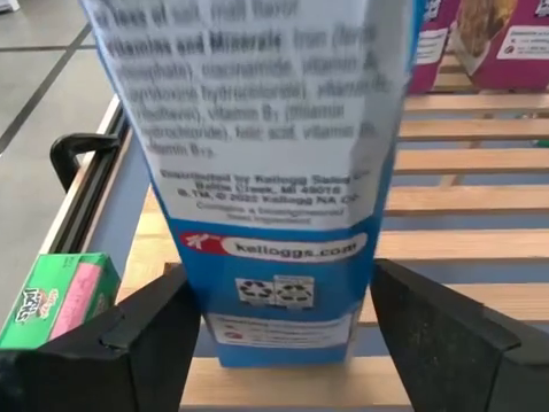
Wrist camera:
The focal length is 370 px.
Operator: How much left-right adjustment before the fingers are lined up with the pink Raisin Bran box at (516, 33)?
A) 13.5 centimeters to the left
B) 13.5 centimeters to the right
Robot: B)
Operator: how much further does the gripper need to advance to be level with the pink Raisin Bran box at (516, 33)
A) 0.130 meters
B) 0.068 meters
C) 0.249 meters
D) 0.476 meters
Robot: A)
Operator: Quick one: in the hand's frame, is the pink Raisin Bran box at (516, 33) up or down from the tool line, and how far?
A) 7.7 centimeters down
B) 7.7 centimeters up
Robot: B)
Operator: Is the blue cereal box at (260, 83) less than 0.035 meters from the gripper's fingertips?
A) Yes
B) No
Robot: B)
